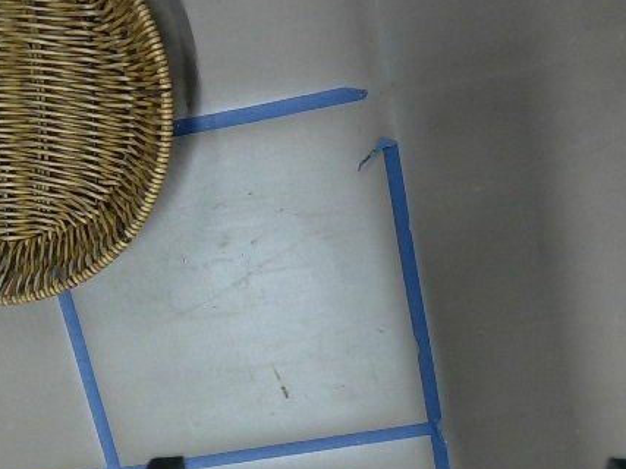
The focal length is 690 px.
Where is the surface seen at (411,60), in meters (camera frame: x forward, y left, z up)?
(0.420, -0.060, 0.106)

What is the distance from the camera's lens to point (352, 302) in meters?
0.457

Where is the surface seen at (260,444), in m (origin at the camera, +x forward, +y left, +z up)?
(0.485, 0.038, -0.150)

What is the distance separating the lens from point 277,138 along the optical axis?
1.431 ft

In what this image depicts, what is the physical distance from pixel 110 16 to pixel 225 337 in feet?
0.710

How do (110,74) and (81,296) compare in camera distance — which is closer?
(110,74)

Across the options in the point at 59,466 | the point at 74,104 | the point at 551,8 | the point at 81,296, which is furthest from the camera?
the point at 59,466

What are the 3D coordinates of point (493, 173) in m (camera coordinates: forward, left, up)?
(0.432, -0.114, 0.039)

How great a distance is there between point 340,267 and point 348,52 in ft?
0.450

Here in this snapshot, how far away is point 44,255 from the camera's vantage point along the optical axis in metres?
0.447

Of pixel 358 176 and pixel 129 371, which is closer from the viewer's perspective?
pixel 358 176

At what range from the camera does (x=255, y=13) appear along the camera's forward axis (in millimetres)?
418

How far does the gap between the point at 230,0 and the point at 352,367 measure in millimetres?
249

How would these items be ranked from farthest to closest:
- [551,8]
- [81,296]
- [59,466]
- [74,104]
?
[59,466] → [81,296] → [74,104] → [551,8]

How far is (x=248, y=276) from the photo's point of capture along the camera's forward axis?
1.506 ft

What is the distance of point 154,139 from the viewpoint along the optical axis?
419mm

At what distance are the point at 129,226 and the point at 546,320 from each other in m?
0.276

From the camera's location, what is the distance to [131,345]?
47.6cm

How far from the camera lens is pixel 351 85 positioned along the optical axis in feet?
1.396

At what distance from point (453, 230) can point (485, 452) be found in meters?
0.162

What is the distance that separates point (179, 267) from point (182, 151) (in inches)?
3.05

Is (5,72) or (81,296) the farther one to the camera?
(81,296)

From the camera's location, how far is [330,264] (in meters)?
0.453
